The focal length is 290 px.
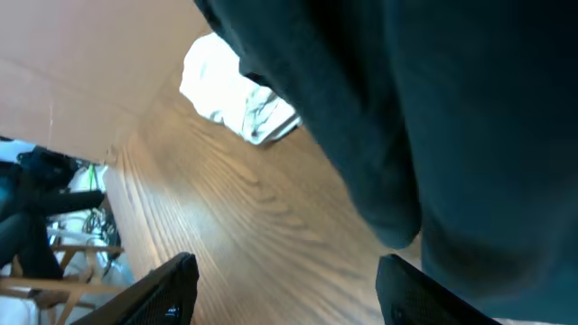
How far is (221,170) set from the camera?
45.6cm

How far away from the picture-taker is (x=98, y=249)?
2.39 metres

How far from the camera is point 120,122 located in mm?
742

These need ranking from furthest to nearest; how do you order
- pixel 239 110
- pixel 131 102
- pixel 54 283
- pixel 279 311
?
pixel 54 283 > pixel 131 102 > pixel 239 110 > pixel 279 311

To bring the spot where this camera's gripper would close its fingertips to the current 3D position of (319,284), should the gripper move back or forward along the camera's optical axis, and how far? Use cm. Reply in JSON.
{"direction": "forward", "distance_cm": 19.9}

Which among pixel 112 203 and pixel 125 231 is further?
pixel 112 203

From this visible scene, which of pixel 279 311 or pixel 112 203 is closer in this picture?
pixel 279 311

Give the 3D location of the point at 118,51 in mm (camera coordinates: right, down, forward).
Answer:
(-383, -250, 663)

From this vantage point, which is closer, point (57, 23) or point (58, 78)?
point (57, 23)

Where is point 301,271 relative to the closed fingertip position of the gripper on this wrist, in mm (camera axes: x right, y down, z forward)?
(16, 82, 216)

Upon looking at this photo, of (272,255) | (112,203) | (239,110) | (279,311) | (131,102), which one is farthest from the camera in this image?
(131,102)

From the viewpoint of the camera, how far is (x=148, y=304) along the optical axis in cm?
6.4

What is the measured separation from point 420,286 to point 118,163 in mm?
763

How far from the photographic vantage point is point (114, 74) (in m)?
0.68

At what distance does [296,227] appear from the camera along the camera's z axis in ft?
1.10

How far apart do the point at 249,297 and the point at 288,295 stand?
0.05 meters

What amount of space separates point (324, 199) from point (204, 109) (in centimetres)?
26.6

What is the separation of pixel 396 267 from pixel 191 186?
0.45 m

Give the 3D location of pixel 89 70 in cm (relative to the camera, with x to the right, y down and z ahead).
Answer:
(-44.5, -20.5, 65.6)

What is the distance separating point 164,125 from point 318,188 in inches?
17.10

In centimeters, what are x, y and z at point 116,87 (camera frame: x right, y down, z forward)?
(-41.0, -17.8, 69.9)

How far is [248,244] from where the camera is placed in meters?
0.37

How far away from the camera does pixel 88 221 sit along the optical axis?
3.22m

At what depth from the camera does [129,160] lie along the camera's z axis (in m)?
0.67

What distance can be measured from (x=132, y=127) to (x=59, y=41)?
0.23 m

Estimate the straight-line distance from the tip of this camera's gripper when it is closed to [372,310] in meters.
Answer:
0.20

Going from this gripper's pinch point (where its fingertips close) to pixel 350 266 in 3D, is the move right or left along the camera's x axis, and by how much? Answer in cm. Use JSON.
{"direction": "right", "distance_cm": 6.2}
